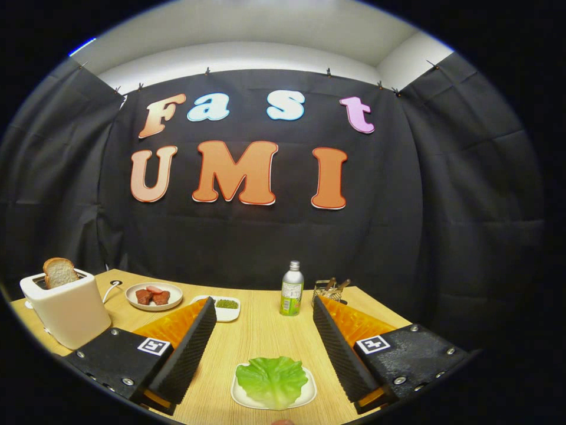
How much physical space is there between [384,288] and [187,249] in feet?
3.281

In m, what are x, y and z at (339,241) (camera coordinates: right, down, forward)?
(0.261, 0.146, 0.845)

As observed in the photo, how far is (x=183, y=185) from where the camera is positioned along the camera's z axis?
816 millimetres

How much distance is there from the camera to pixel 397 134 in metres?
0.841

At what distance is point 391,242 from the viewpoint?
816 millimetres

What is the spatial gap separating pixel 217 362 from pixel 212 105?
1186 mm

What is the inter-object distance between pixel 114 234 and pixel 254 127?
106.3 centimetres

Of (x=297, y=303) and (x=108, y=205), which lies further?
(x=108, y=205)

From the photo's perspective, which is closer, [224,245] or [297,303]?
[297,303]

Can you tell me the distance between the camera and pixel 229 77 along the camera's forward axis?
832mm

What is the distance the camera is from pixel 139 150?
0.817m

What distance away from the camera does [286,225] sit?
83.6cm

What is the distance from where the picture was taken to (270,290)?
2.464 ft

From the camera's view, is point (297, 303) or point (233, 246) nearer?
point (297, 303)

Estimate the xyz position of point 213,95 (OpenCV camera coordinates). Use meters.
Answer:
(-0.359, -0.750, 0.827)

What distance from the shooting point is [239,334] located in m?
0.399

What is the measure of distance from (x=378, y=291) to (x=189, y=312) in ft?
3.189
